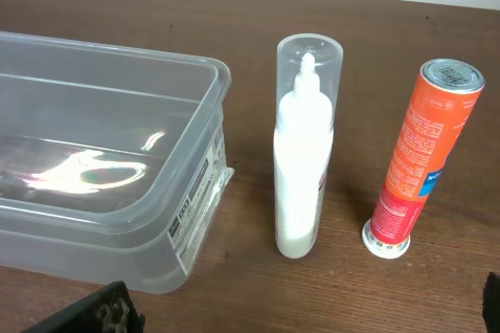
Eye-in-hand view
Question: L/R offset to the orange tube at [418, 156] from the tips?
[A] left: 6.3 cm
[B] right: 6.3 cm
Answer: [B]

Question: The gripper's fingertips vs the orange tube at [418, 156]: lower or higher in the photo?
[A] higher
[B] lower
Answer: [B]

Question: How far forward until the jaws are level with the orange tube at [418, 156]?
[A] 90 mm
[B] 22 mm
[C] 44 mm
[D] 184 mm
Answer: [A]

